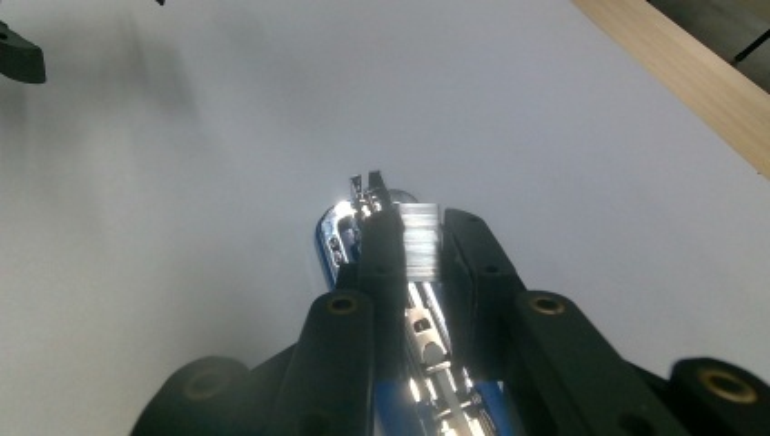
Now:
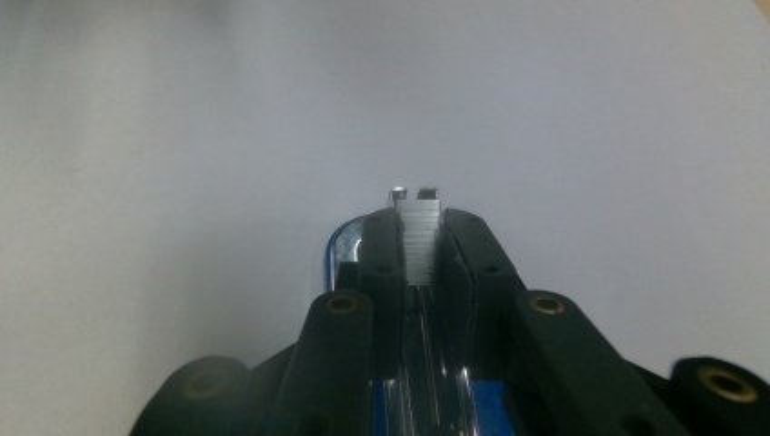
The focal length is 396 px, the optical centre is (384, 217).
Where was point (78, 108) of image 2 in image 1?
[94, 184]
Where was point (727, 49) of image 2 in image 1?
[563, 41]
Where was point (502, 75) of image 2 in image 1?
[410, 91]
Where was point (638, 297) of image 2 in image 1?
[535, 218]
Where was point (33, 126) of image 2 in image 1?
[62, 205]
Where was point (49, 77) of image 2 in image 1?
[62, 166]
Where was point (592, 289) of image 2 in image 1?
[505, 221]
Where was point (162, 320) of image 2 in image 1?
[207, 315]
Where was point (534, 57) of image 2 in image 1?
[431, 73]
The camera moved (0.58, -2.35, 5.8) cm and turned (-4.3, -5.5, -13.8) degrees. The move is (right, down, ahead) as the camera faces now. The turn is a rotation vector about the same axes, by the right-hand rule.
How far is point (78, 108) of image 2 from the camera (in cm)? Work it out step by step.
In image 1: (94, 184)
Lens distortion: small
Corrected for the turn = (94, 184) rotated by (4.3, 5.5, 13.8) degrees = (163, 96)
Disparity in x = 163 - 78 = 85 px
Pixels from centre = 163 - 384 = -221 px
Depth = (focal length * move right - pixels from centre * move ahead) / disparity = (396 * 0.58 - (-221) * 5.8) / 85 = (229.68 - (-1281.8)) / 85 = 1511.48 / 85 = 17.8 cm
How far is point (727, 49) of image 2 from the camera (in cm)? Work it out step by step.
In image 1: (563, 41)
Lens distortion: small
Corrected for the turn = (563, 41) rotated by (4.3, 5.5, 13.8) degrees = (663, 51)
Disparity in x = 663 - 727 = -64 px
Pixels from centre = 663 - 384 = 279 px
Depth = (focal length * move right - pixels from centre * move ahead) / disparity = (396 * 0.58 - 279 * 5.8) / (-64) = (229.68 - 1618.2) / (-64) = -1388.52 / (-64) = 21.7 cm
